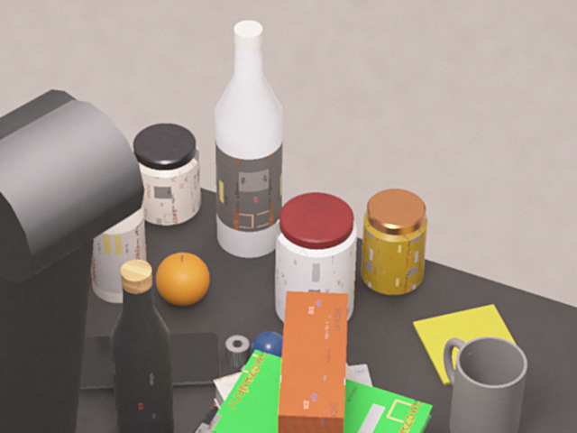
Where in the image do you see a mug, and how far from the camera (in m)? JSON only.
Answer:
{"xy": [486, 370], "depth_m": 1.984}

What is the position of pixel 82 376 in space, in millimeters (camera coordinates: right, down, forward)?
(-223, 173, 2034)

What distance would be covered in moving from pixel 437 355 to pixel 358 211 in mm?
1272

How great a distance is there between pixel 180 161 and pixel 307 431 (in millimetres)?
477

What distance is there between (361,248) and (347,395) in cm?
30.1

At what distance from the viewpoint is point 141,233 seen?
2083 millimetres

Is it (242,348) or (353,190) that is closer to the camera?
(242,348)

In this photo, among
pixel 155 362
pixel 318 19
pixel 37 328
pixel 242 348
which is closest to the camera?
pixel 37 328

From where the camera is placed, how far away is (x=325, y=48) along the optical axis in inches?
145.00

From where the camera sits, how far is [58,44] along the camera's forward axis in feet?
12.085

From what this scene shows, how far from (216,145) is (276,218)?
0.122 meters

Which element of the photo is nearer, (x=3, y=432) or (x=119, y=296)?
(x=3, y=432)

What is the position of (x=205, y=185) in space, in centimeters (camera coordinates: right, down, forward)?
(-15.0, -5.6, 337.7)

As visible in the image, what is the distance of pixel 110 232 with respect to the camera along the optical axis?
6.749 ft

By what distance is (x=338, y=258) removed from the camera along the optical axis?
2.022 meters

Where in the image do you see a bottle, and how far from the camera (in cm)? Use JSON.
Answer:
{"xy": [248, 152], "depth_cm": 208.0}

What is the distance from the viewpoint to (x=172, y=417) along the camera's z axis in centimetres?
197.0

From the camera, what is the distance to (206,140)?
11.387 feet

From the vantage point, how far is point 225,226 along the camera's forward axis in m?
2.170
